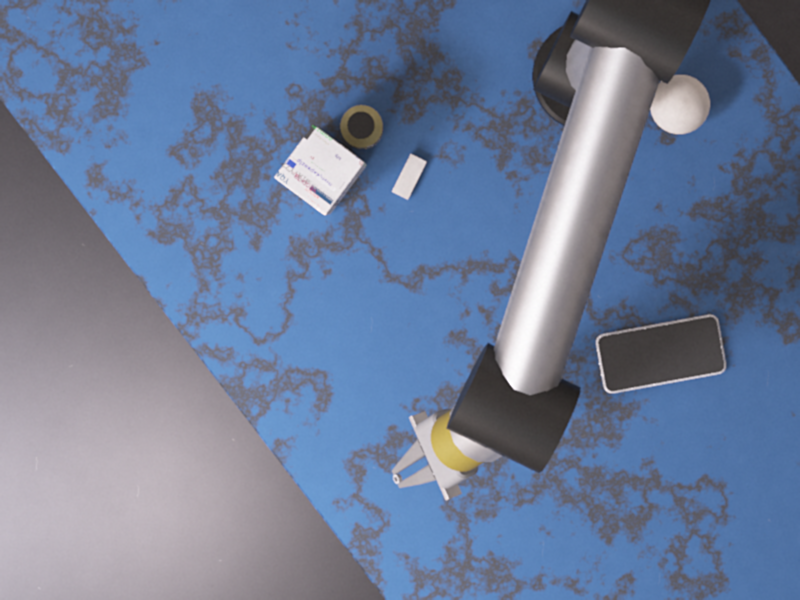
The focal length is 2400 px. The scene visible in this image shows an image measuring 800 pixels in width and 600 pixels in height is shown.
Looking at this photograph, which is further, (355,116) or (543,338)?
(355,116)

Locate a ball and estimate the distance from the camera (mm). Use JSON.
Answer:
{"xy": [680, 105], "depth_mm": 2666}

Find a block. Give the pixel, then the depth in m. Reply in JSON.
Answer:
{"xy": [409, 176], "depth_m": 2.721}

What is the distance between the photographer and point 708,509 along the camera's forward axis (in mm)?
2751

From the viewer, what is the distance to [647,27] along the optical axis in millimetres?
2239

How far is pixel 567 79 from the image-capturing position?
101.75 inches

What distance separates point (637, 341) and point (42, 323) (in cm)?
108.9

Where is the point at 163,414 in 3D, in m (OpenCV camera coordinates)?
(-0.344, 0.167, 3.489)

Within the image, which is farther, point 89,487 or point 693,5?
point 89,487

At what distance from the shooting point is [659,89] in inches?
105.62

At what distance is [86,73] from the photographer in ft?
8.959

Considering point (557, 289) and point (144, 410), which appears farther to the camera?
point (144, 410)

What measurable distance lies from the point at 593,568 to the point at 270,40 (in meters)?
0.709

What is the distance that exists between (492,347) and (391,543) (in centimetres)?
44.4

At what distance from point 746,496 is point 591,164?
24.39 inches

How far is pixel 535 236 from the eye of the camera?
2332mm

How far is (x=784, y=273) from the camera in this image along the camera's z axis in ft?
8.989

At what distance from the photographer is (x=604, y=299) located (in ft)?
8.993

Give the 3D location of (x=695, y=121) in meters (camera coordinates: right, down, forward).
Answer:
(0.330, -0.199, 2.678)
